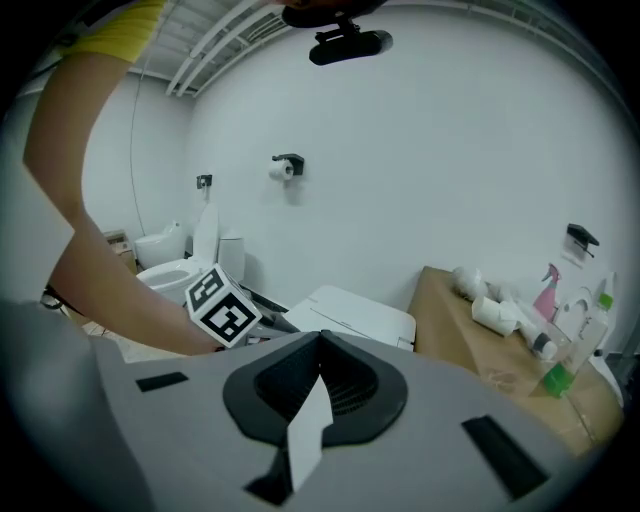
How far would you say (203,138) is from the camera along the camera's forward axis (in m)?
1.22

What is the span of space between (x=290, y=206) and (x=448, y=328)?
895 mm

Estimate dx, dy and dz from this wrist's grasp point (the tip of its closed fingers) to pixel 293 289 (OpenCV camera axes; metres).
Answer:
(-0.173, 0.167, 0.893)

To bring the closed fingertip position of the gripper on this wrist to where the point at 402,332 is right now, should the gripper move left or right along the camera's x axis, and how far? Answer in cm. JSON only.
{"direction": "right", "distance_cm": 26.6}

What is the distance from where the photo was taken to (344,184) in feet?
2.30

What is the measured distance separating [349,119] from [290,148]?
0.38 metres

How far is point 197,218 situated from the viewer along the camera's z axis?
58.95 inches

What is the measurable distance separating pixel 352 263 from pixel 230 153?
133.9 cm

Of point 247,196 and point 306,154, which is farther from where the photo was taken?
point 247,196

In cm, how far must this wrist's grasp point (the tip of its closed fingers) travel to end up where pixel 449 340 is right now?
31.8

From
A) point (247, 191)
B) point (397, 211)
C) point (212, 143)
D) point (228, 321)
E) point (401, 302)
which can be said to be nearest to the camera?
point (228, 321)

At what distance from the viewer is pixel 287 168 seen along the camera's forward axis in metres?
0.75

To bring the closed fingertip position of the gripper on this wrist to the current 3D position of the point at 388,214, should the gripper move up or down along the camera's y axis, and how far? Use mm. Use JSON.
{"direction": "up", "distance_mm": 247}

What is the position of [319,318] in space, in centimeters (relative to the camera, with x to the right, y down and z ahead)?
(-0.2, 19.5, 46.0)

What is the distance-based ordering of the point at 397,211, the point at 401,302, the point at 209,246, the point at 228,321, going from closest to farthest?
the point at 228,321, the point at 397,211, the point at 401,302, the point at 209,246

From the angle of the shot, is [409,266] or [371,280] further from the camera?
[371,280]

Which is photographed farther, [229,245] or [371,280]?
[229,245]

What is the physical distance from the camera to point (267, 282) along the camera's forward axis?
1.11 metres

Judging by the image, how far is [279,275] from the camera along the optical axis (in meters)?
1.03

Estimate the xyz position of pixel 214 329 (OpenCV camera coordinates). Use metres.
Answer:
(-0.127, 0.087, 0.150)

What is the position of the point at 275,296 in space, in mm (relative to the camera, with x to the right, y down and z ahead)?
(-338, 300, 1103)

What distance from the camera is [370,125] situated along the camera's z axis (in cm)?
57.3

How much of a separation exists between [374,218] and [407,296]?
16.29 inches

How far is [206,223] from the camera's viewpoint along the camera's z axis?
2.751ft

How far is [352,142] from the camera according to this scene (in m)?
0.63

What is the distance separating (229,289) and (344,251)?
2.179 ft

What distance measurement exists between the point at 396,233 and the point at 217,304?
69.6 centimetres
